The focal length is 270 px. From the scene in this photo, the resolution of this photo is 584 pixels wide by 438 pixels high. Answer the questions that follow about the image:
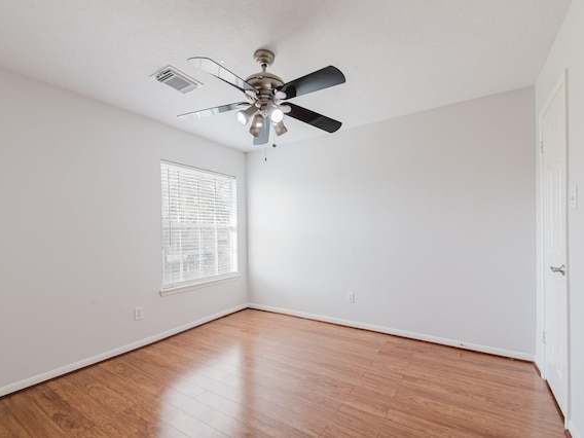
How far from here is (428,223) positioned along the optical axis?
9.82 feet

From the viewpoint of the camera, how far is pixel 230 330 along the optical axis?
11.2ft

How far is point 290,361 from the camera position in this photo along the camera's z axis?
259 cm

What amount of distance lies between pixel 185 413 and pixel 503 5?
3.21 meters

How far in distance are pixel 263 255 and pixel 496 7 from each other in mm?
3611

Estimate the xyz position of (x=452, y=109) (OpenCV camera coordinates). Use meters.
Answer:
(1.67, -1.13, 2.84)

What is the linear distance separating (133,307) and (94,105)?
6.77 ft

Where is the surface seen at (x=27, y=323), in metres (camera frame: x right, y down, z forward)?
(-2.12, 0.83, 2.19)

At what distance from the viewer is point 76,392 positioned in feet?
6.95

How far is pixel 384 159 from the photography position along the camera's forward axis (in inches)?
129

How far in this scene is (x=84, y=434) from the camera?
168cm

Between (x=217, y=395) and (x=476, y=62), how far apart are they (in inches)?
127

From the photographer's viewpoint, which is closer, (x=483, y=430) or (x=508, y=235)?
(x=483, y=430)

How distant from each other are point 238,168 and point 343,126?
1.77 m

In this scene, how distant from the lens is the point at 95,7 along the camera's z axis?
61.9 inches

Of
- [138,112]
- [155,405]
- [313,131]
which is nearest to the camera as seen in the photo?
[155,405]

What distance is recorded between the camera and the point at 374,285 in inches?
130

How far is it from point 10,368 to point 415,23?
378cm

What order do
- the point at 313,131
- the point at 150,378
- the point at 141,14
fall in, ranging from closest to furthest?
the point at 141,14
the point at 150,378
the point at 313,131

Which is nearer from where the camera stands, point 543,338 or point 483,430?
point 483,430

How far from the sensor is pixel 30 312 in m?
2.21

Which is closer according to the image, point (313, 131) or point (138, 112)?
point (138, 112)

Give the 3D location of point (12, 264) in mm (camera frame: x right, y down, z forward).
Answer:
(-2175, 357, 2138)
